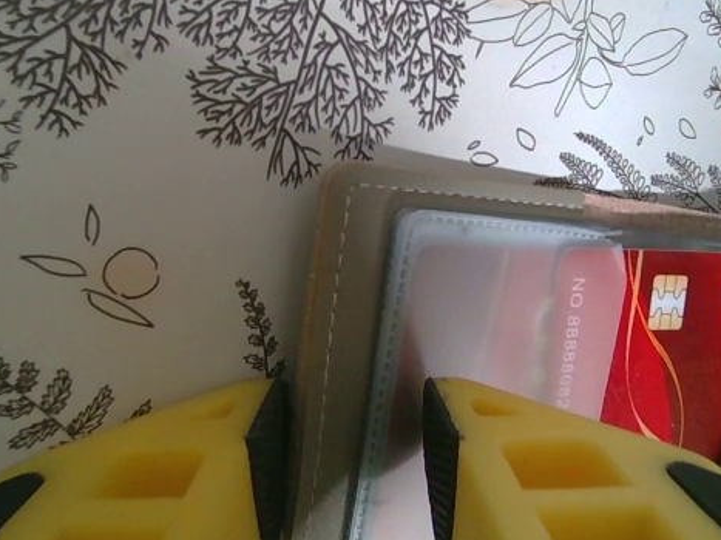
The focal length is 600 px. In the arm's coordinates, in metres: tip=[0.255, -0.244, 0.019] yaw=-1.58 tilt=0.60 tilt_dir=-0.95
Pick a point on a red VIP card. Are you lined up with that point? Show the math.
Red VIP card: at (689, 367)
Going straight down, the gripper lands at: (355, 404)
Gap right in the picture ≈ 0.071 m
Gap up in the picture ≈ -0.006 m (measured in the arm's xy plane; from this camera angle, the point appears above the landing spot)
Picture right, in the arm's axes = (cos(yaw), sin(yaw)) = (cos(-1.58), sin(-1.58)) = (-0.009, -1.000)
Picture up, in the arm's axes = (-sin(yaw), cos(yaw)) = (1.000, -0.009)
Move = gap right × picture right + gap up × picture up = 0.071 × (-0.009, -1.000) + (-0.006) × (1.000, -0.009) = (-0.007, -0.071) m
New position = tip + move = (0.255, -0.244) + (-0.007, -0.071) = (0.248, -0.315) m
Distance to move = √((-0.007)² + (-0.071)²) = 0.071 m
Lined up (within 0.02 m)? 0.071 ≥ 0.02, so no
